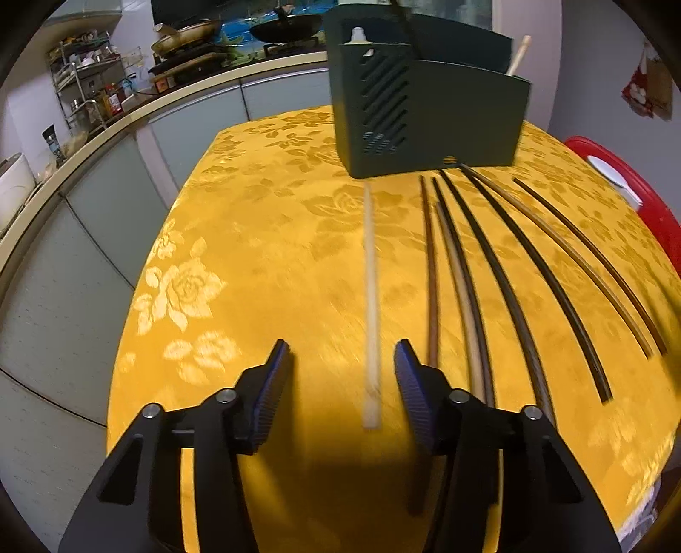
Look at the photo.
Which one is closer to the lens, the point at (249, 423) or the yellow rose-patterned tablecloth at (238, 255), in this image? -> The point at (249, 423) is closer.
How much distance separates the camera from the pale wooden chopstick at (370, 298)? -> Approximately 149 millimeters.
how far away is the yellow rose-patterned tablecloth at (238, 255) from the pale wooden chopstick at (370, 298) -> 100 millimeters or so.
